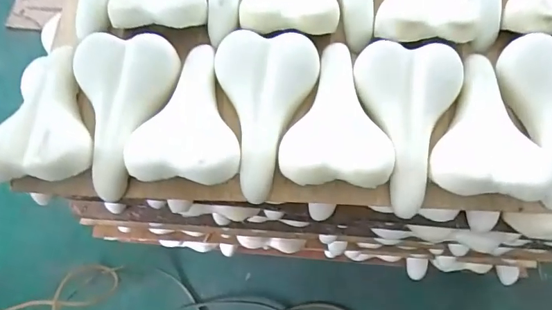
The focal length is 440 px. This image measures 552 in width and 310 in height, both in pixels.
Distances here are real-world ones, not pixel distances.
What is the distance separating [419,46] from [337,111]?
0.17 metres

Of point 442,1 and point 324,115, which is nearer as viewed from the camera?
point 324,115

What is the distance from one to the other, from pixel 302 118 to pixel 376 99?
11.8 cm

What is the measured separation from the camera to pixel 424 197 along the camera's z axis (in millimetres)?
641

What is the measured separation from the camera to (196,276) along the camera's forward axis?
53.16 inches

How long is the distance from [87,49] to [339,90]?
40.3 cm

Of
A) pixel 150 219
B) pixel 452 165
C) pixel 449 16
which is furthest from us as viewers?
pixel 150 219

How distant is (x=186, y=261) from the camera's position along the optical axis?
4.450 ft

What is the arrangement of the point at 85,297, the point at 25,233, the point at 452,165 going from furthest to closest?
1. the point at 25,233
2. the point at 85,297
3. the point at 452,165

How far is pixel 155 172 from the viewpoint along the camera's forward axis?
613 mm

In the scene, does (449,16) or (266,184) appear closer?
(266,184)

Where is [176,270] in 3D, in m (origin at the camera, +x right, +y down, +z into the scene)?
(-0.304, 0.352, 1.344)

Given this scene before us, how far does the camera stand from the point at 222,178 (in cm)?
62.1

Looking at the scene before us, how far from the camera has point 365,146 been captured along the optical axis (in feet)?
2.09

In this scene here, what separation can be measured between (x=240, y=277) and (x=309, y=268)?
0.21 m

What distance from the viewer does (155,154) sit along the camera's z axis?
2.024 ft

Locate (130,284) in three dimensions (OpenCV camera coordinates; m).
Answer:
(-0.431, 0.384, 1.300)

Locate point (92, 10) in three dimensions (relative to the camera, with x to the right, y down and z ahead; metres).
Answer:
(-0.330, -0.260, 0.792)

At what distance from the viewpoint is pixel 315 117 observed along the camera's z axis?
26.25 inches

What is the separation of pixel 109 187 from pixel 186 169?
0.445 ft

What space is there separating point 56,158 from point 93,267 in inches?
31.36

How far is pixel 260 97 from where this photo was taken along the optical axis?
66.1 cm
